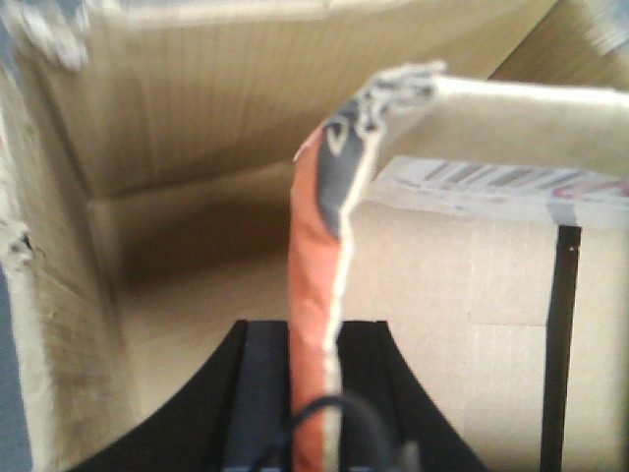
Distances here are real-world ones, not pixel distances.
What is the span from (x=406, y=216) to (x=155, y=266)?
0.167 metres

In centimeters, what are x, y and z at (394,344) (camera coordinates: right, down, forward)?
(1.7, 2.5, 9.1)

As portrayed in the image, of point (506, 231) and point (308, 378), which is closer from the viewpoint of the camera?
point (308, 378)

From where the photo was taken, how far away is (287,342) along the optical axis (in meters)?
0.093

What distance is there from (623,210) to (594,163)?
0.307 feet

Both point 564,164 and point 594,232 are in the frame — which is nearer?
point 564,164

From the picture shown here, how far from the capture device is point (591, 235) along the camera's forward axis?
272 millimetres

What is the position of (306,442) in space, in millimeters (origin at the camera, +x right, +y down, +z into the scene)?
(0, 34, 73)

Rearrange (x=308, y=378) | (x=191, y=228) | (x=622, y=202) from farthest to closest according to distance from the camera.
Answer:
(x=191, y=228) > (x=622, y=202) > (x=308, y=378)

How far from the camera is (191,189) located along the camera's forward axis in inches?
13.09

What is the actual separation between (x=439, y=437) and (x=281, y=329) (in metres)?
0.038

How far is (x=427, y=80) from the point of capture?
80 millimetres

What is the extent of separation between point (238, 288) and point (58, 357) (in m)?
0.206

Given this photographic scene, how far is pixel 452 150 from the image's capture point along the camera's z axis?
0.100 meters

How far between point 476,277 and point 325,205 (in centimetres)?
20.1

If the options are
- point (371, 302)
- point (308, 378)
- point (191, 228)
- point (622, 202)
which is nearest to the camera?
point (308, 378)

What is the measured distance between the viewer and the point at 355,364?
0.271ft

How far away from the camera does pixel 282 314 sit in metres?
0.303

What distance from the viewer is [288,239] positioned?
325 mm

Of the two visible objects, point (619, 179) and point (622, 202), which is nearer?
point (619, 179)

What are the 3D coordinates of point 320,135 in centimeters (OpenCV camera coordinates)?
(0.3, -1.4, 8.4)

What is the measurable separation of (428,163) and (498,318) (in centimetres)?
17.8

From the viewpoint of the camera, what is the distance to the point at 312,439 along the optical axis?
72 mm
